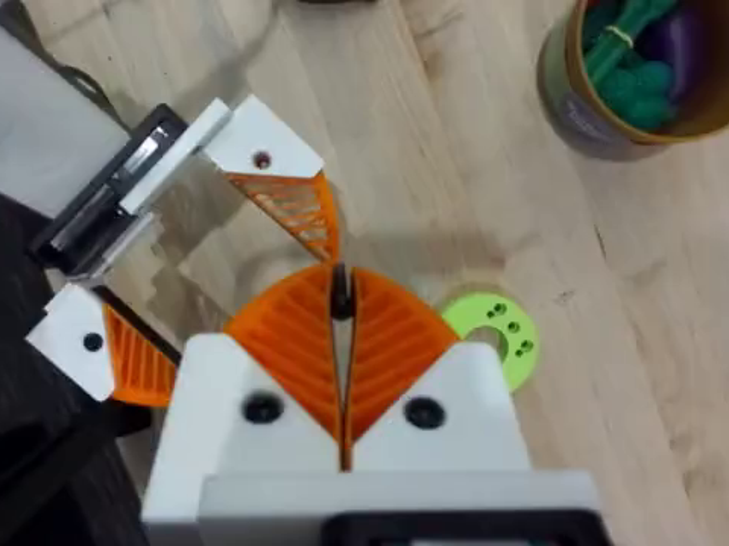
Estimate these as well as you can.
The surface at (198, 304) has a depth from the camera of 46cm.
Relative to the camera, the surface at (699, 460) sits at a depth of 49cm.
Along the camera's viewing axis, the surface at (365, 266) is 47cm out.
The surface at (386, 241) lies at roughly 47cm from the camera.
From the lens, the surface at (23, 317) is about 127cm away.
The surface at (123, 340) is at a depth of 28cm.
